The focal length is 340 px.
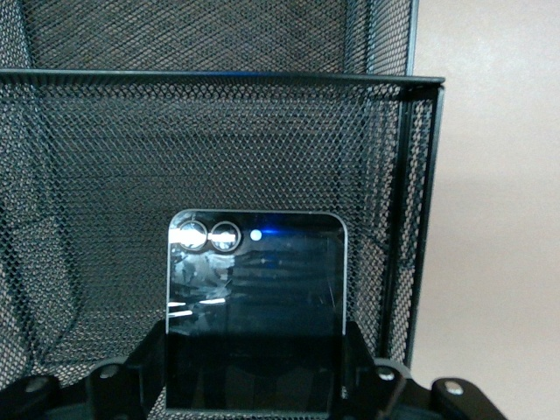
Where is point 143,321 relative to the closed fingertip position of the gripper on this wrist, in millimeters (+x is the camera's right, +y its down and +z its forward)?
(-118, 42, 147)

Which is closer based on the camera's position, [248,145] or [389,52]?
[389,52]

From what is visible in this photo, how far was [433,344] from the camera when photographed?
350 millimetres

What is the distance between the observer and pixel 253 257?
0.14m

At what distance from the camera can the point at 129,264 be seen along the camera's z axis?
0.30 m

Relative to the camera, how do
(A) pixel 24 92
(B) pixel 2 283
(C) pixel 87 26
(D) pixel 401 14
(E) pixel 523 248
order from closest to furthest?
1. (A) pixel 24 92
2. (D) pixel 401 14
3. (B) pixel 2 283
4. (C) pixel 87 26
5. (E) pixel 523 248

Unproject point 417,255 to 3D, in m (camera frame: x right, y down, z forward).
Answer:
(0.063, 0.020, 0.157)

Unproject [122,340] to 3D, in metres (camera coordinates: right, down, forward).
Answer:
(-0.139, 0.112, 0.292)

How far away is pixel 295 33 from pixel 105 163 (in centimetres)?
18.3

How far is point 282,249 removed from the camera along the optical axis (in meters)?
0.14

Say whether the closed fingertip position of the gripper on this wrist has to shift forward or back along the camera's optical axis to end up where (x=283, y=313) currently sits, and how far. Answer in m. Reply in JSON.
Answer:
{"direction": "back", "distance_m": 0.023}

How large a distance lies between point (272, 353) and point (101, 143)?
0.22 meters

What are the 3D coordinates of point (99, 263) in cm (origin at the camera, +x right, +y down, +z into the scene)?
(-16.0, 4.6, 29.4)

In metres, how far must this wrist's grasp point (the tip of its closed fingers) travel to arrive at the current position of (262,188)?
0.15

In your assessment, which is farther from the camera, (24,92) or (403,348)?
(403,348)

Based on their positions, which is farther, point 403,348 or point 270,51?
point 270,51

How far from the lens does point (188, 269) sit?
14.2 centimetres

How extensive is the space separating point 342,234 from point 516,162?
25.3 cm

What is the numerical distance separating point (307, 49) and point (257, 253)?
19.3 cm

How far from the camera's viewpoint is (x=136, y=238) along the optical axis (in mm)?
291

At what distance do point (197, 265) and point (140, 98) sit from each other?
8.0 cm

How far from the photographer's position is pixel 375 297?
0.20 metres

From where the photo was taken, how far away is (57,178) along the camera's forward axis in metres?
0.27

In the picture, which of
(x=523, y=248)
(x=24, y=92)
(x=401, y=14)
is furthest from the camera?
(x=523, y=248)

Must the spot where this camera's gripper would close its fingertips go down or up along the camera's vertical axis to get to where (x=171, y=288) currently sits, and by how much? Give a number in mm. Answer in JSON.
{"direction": "up", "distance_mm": 27}

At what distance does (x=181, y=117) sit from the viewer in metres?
0.27

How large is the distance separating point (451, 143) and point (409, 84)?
0.18m
